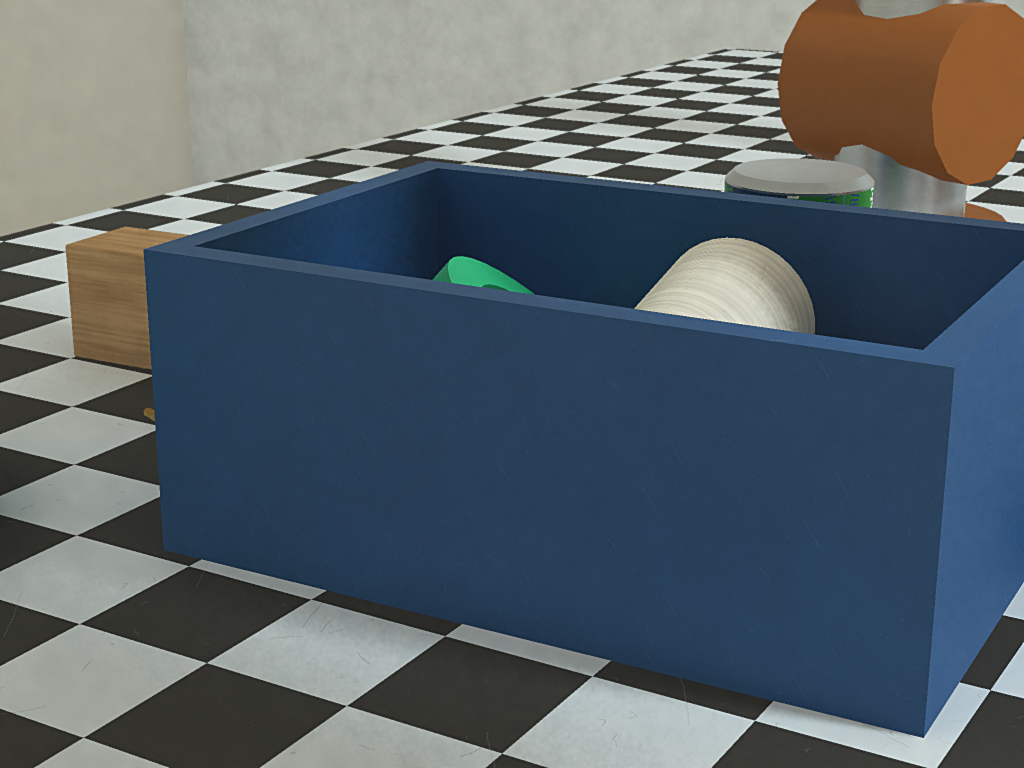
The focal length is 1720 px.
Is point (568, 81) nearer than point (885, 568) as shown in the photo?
No

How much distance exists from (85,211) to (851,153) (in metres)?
3.178

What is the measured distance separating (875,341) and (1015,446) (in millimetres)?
122

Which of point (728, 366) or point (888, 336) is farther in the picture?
point (888, 336)

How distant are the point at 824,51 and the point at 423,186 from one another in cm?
36.6

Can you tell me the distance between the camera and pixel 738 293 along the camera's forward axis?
65.4 cm

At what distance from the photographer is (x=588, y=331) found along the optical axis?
0.550 m

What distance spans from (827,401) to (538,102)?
4.163 ft

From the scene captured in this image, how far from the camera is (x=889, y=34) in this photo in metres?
1.011

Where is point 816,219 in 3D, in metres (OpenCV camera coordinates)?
(0.124, -0.067, 0.701)

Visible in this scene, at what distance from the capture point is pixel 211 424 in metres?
0.640

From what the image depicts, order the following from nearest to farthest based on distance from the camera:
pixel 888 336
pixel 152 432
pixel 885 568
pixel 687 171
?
pixel 885 568, pixel 888 336, pixel 152 432, pixel 687 171

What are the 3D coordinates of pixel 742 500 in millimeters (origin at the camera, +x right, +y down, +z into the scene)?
(72, 37, 540)

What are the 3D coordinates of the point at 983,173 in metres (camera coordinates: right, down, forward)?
(0.283, -0.126, 1.032)

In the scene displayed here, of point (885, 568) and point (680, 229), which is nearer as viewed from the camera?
point (885, 568)

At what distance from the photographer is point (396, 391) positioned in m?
0.594

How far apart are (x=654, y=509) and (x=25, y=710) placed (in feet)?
0.692

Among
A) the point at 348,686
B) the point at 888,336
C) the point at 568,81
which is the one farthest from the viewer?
the point at 568,81

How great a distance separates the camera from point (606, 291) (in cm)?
75.7

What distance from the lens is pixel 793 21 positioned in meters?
3.381

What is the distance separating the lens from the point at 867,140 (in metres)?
1.033

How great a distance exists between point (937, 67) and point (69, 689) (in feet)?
2.081

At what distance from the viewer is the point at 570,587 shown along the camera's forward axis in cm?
58.1
